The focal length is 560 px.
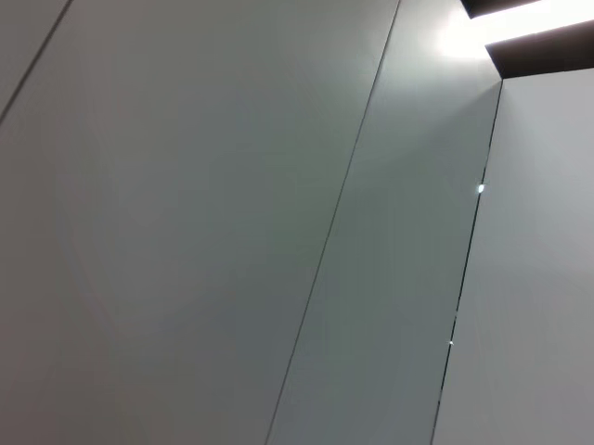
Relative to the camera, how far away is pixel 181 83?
0.528 meters

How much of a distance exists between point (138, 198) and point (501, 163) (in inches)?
30.69

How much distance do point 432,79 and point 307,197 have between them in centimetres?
38.0

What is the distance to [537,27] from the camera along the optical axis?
8.222 feet

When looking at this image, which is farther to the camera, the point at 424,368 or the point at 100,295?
the point at 424,368

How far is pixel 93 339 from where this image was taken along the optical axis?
459 millimetres

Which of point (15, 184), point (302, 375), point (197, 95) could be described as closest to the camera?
point (15, 184)

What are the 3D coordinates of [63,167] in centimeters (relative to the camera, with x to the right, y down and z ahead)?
(-17.7, -4.5, 44.4)

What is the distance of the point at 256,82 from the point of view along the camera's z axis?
60.3 centimetres

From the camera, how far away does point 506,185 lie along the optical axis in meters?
1.035

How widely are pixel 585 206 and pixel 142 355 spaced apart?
77.0cm

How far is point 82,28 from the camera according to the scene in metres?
0.458

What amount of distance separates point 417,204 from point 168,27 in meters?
0.489

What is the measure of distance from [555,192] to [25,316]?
34.00 inches

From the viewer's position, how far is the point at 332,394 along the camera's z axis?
0.700 metres

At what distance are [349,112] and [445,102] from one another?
290mm

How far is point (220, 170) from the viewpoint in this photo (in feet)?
1.847

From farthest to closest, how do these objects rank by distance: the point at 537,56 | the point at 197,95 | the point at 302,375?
the point at 537,56
the point at 302,375
the point at 197,95

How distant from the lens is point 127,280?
19.01 inches

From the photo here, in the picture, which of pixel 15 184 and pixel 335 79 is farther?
pixel 335 79

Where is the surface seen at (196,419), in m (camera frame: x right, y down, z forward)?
(-0.089, 0.184, 0.537)

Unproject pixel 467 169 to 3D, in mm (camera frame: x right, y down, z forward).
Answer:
(314, -100, 1012)

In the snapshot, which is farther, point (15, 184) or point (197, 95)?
point (197, 95)
